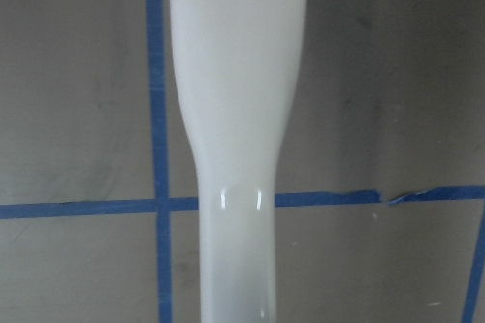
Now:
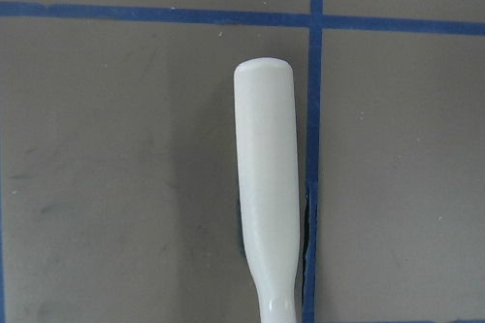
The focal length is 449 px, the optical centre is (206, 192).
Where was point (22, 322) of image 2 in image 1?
[187, 190]
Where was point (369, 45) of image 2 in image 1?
out of view
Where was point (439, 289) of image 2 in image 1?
out of view
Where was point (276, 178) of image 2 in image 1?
out of view
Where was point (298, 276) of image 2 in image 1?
out of view
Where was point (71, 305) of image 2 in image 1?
hidden
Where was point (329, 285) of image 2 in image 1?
out of view
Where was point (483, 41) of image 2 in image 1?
out of view
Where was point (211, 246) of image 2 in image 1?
[400, 100]
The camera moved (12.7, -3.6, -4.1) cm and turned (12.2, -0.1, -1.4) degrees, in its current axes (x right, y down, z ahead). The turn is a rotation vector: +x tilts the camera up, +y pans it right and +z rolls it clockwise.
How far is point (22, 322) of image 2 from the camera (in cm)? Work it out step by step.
Match in image 1: (187, 190)
Lens distortion: small
Corrected for the turn = (187, 190) rotated by (-12.2, 0.1, 1.4) degrees = (186, 287)
Disparity in x = 186 - 22 = 164 px
Pixels from centre = 186 - 206 = -20 px
Depth = (focal length * move right - pixels from centre * move ahead) / disparity = (449 * 12.7 - (-20) * (-4.1)) / 164 = (5702.3 - 82) / 164 = 5620.3 / 164 = 34.3 cm
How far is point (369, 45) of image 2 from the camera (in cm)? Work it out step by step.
Match in image 1: out of view, so can't triangulate
Depth by eye: about 33.9 cm
